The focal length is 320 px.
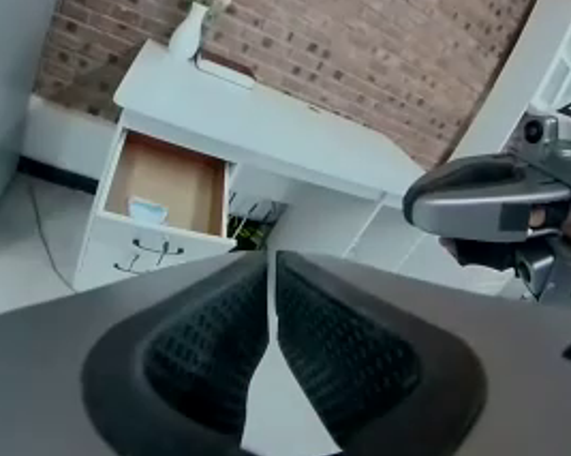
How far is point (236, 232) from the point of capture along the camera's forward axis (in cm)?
172.8

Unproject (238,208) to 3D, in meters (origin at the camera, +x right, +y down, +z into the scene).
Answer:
(-0.240, -0.093, 1.693)

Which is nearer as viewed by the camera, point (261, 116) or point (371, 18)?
point (261, 116)

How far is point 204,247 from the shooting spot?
0.808m

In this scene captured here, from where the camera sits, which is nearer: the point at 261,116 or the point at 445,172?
the point at 445,172

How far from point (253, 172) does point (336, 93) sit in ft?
1.881

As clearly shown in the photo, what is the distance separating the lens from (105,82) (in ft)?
3.778

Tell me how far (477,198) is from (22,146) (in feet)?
5.487

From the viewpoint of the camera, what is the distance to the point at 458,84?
1.702 metres

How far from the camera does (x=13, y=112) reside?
36.20 inches

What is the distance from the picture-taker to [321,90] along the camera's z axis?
1466 millimetres

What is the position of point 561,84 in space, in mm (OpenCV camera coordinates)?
(1765, -728, 1555)

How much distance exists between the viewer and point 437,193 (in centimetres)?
21.1

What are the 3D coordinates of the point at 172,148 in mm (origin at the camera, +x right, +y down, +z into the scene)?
(-357, -231, 968)

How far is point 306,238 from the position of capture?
1.546 metres

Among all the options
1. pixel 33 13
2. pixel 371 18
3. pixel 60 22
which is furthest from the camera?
pixel 371 18

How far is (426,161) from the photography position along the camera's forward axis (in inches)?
80.78

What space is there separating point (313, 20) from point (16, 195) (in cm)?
153.7

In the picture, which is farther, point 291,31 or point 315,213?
point 315,213

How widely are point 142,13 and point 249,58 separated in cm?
49.5

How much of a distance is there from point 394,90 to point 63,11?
164.5 cm

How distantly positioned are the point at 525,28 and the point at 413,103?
0.934m

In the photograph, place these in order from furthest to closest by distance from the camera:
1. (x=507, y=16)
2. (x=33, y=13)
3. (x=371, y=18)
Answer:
(x=507, y=16) > (x=371, y=18) > (x=33, y=13)
